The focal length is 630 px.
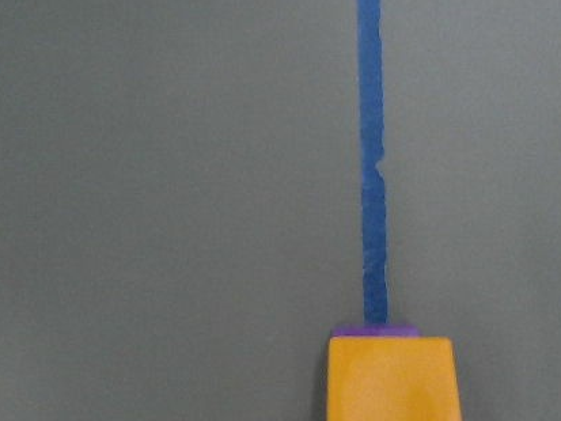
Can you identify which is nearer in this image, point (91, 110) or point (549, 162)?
point (549, 162)

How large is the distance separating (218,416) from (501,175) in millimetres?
146

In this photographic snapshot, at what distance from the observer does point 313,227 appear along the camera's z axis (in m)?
0.250

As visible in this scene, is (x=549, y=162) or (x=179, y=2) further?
(x=179, y=2)

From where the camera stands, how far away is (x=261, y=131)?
0.839 feet

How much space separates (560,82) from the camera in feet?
0.804

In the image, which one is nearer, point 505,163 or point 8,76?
point 505,163

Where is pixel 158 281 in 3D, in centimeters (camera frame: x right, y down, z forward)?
(-4.8, 2.8, 25.5)

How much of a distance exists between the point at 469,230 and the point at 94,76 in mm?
165

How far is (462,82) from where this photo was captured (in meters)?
0.249

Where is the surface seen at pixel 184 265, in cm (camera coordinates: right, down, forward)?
(-3.8, 2.2, 25.4)

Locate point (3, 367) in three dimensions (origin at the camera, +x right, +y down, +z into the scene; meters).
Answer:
(-0.107, 0.061, 0.258)

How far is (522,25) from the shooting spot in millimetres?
249

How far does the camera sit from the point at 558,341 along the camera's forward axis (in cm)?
23.7

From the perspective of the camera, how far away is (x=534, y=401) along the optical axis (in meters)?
0.236

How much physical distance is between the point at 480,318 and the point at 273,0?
15.4 centimetres

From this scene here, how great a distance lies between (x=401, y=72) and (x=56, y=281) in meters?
0.161

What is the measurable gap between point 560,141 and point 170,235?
0.528 ft

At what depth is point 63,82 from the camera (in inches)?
10.46

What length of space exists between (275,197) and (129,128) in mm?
66

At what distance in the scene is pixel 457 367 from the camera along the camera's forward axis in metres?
0.240
